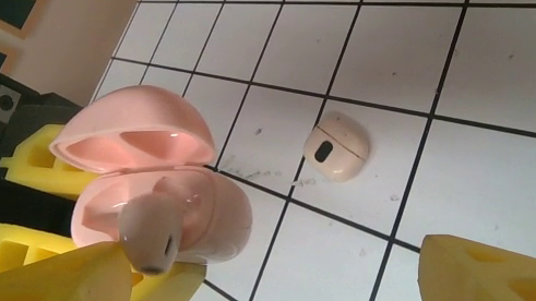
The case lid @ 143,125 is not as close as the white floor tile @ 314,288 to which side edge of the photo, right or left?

right

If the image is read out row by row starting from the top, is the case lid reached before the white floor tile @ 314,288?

yes

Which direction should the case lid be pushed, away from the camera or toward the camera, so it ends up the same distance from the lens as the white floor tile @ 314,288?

away from the camera

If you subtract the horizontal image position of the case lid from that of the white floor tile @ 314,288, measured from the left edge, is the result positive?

yes

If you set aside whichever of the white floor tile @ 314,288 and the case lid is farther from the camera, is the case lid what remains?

yes

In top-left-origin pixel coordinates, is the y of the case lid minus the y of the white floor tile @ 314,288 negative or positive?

negative

